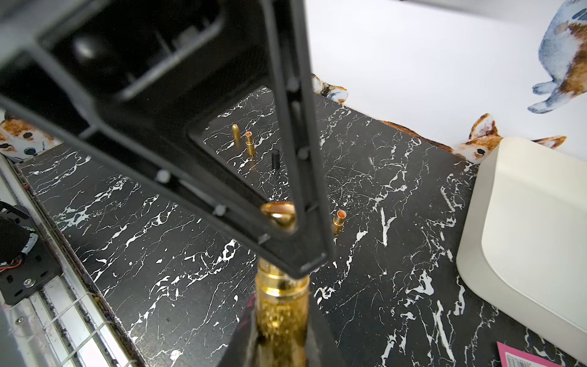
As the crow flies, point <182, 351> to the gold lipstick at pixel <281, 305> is 12.9 in.
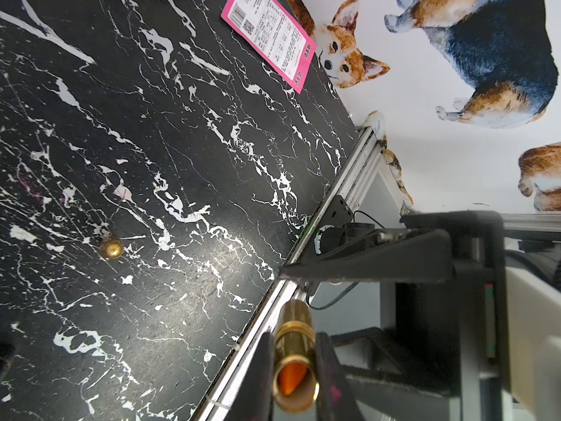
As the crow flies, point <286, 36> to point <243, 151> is 8.8 in.
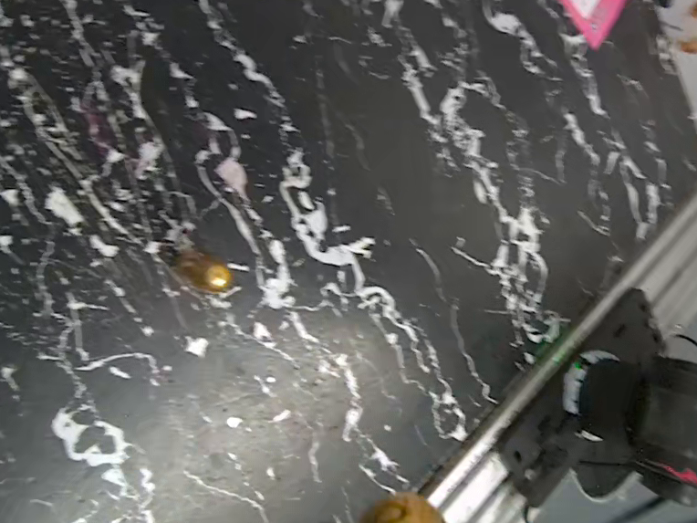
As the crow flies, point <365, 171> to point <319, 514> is 8.6 in.
